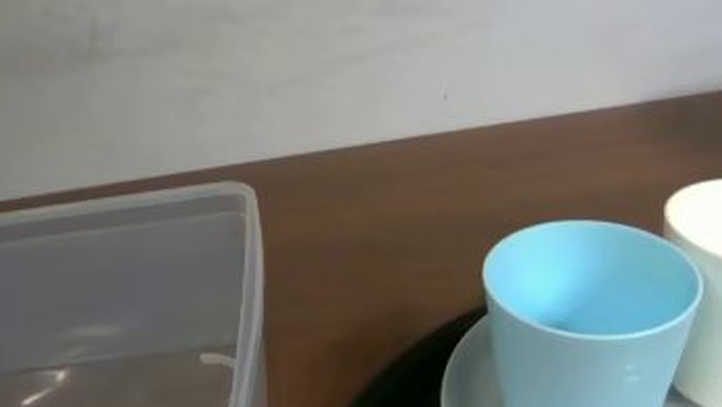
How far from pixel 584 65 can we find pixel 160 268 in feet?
1.43

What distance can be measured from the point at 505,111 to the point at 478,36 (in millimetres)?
76

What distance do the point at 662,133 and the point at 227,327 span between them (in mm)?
409

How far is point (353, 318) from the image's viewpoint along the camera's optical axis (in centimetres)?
40.6

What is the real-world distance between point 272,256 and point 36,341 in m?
0.17

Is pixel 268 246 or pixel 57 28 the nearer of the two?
pixel 268 246

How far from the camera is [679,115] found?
2.042 ft

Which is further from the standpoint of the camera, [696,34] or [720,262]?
[696,34]

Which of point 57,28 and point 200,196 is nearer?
point 200,196

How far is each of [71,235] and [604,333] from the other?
26.8 cm

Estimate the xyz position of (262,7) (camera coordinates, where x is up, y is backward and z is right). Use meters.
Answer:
(0.164, -0.568, -0.084)

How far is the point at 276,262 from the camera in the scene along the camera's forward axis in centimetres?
47.0

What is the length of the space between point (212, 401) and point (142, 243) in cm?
9.3

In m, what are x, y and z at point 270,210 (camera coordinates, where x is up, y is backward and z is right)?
(-0.006, -0.542, -0.074)

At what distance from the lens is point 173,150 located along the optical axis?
24.19 inches

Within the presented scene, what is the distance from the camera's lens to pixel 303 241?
49.3 centimetres

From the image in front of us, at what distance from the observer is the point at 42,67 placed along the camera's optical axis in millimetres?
564

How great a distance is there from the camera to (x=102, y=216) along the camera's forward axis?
345 mm

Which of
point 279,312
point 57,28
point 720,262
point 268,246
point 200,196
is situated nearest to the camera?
point 720,262

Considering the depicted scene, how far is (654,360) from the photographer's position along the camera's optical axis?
246 mm

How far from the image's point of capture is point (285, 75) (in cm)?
59.7

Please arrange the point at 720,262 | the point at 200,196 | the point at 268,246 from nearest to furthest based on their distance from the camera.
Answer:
the point at 720,262
the point at 200,196
the point at 268,246

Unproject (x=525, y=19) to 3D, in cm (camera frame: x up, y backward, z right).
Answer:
(15.6, -60.3, 13.8)
